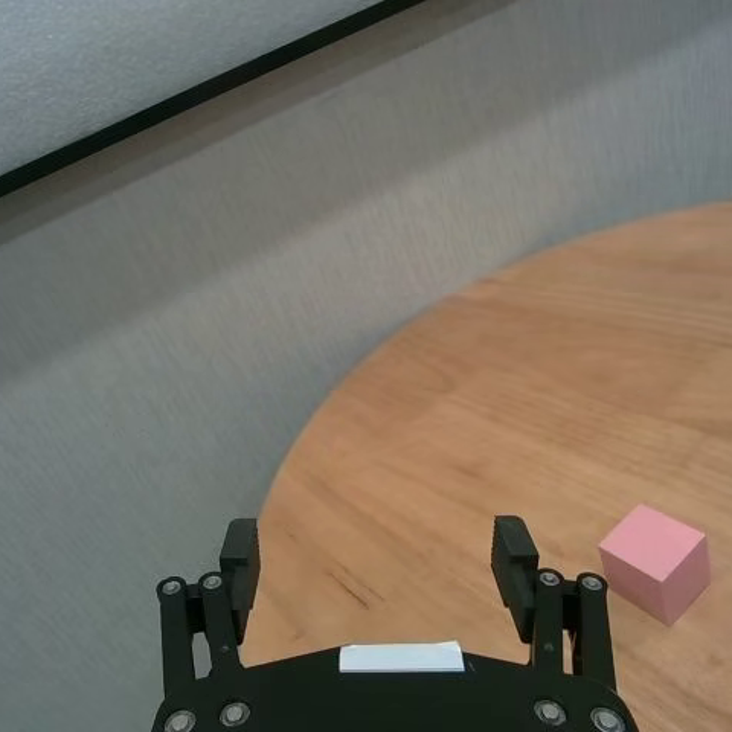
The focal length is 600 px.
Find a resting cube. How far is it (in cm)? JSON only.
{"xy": [654, 557], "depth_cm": 24.3}
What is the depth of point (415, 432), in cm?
41.9
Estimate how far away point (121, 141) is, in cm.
41.0
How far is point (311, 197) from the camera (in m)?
0.486
